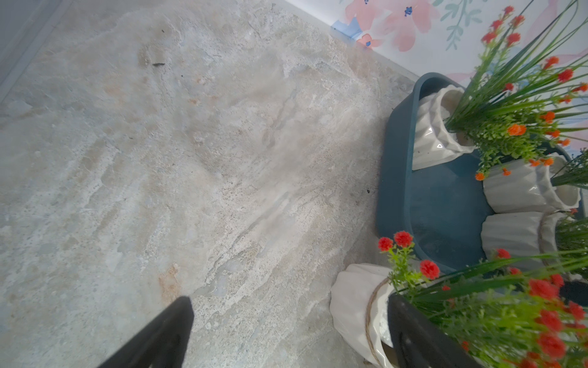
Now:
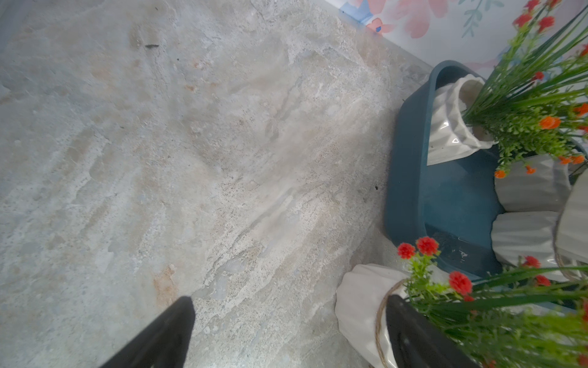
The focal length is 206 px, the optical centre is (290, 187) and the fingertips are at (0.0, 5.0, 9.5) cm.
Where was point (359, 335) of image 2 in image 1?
[351, 329]
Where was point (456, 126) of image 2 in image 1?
[439, 132]
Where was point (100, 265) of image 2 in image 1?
[110, 264]
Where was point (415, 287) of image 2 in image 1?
[397, 279]
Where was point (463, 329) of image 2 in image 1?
[442, 317]
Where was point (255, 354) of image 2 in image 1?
[254, 349]
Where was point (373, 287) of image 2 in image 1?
[364, 284]
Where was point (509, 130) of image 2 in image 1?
[484, 136]
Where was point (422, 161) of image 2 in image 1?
[407, 166]
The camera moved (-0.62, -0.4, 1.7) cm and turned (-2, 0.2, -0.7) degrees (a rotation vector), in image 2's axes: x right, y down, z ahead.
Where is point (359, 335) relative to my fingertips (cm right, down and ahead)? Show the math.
Same point in image 1: (351, 329)
Lens distortion: small
Without the rotation = (351, 329) rotated by (2, -0.2, 0.7) degrees = (347, 319)
Parallax in y = 319 - 335 = -16 px
Pixels from centre = 319 - 187 = 132 px
Depth = (focal length × move down - pixels from centre × move ahead) / parallax = (206 × (-0.4) - 132 × 1.7) / (-16) = (-82.4 - 224.4) / (-16) = -306.8 / (-16) = 19.2 cm
Right of the camera ≈ 6.4 cm
Down from the camera ≈ 13.0 cm
From the fingertips = (right, down, depth) - fingertips = (6.4, 13.0, 19.2) - (0.0, 5.0, 9.5) = (6.4, 8.0, 9.7) cm
Is that point where the fingertips would close? no
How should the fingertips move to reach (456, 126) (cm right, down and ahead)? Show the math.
Same point in image 1: (439, 132)
Lens distortion: small
Without the rotation = (439, 132) rotated by (2, -0.2, 0.7) degrees = (440, 126)
Parallax in x = 440 - 456 = -16 px
Pixels from centre = 440 - 290 = 150 px
Depth = (focal length × move right - pixels from centre × move ahead) / parallax = (206 × (-0.62) - 150 × 1.7) / (-16) = (-127.72 - 255) / (-16) = -382.72 / (-16) = 23.9 cm
Right of the camera ≈ 19.4 cm
Down from the camera ≈ -6.6 cm
From the fingertips = (right, down, depth) - fingertips = (19.4, -6.6, 23.9) - (0.0, 5.0, 9.5) = (19.4, -11.6, 14.4) cm
Is that point where the fingertips would close? no
